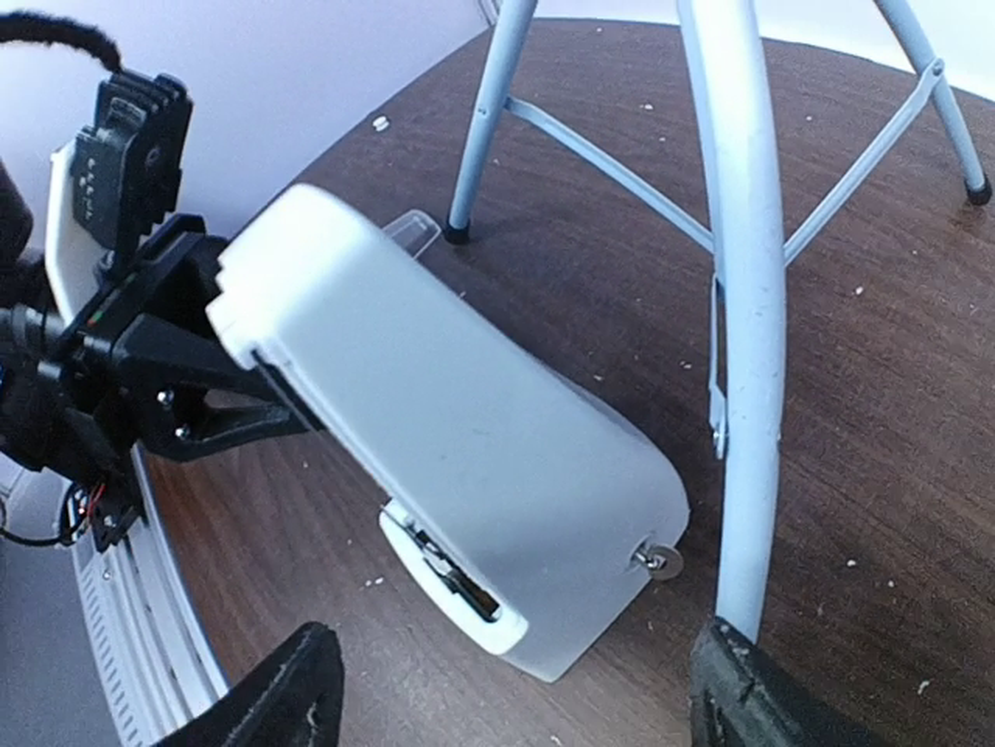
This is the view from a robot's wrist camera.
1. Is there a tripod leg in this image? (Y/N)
Y.
